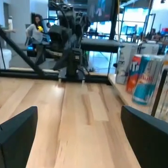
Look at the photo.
<question>What's the sideways correction so the jaws line up with the cans at (148,77)?</question>
<answer>7.9 in right</answer>
<question>Is the gripper going to be short of the cans at (148,77) even after moving 30 in in the direction it points?</question>
<answer>nope</answer>
